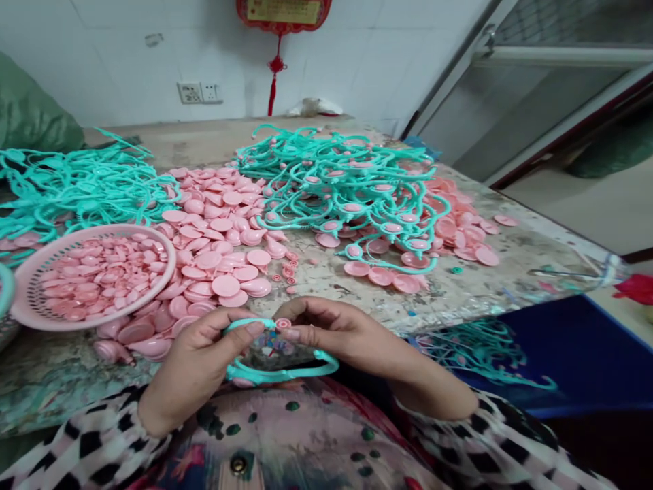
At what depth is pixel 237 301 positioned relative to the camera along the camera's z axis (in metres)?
0.314

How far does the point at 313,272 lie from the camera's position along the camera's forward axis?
0.422 metres

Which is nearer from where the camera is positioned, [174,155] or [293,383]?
[293,383]

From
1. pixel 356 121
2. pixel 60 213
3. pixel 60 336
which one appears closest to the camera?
pixel 60 336

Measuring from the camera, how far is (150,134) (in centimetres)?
70.4

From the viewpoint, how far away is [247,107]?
0.910 metres

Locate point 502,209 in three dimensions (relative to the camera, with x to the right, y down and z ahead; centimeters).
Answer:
(42.9, -12.3, 74.3)

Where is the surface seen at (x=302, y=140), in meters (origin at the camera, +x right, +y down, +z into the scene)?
(-0.066, -0.366, 0.571)

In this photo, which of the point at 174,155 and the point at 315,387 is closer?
the point at 315,387

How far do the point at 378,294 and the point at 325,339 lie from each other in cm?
24.3

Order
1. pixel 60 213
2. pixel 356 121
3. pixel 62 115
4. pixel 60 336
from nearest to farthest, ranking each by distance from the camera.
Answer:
pixel 60 336 < pixel 60 213 < pixel 62 115 < pixel 356 121

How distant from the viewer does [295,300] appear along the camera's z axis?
219 millimetres

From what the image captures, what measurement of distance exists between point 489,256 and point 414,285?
0.215 metres

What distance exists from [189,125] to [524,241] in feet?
4.155

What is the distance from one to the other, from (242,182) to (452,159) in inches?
74.59

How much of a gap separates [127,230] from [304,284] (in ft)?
1.107

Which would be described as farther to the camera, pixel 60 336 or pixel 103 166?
pixel 103 166

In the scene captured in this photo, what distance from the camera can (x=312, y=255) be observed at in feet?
1.471

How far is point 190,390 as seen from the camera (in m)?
0.135

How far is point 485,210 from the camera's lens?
0.707 meters

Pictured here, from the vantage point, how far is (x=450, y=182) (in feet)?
2.195

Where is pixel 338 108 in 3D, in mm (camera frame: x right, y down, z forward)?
(42, -888, 1115)

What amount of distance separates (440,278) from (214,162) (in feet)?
2.373
